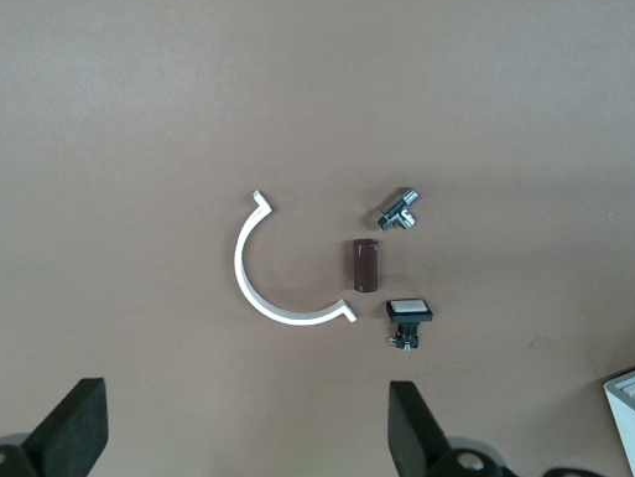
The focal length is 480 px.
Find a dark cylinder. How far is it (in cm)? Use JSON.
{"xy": [365, 248], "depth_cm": 57.2}
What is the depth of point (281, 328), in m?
0.621
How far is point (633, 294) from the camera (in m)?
0.613
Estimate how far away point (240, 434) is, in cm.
65.5
